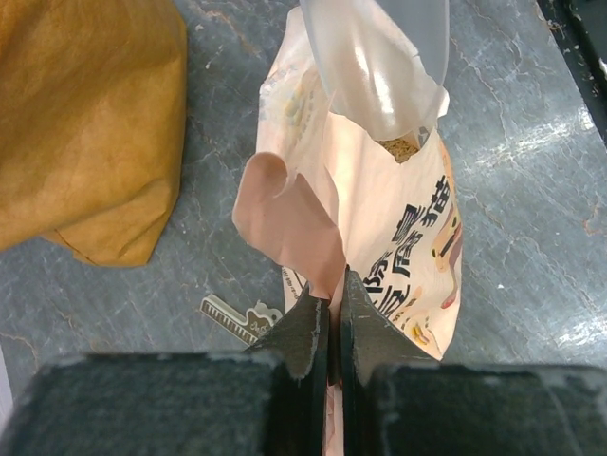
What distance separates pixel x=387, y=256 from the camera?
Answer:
approximately 185 mm
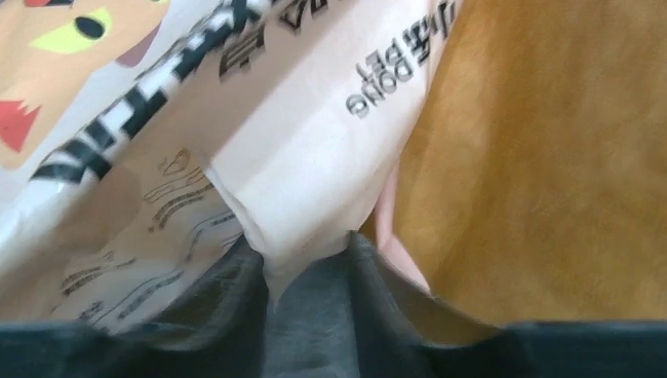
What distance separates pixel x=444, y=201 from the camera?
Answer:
approximately 183 mm
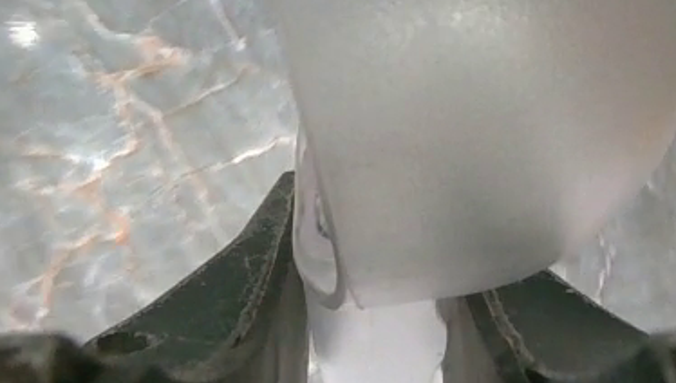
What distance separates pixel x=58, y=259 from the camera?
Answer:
approximately 280 mm
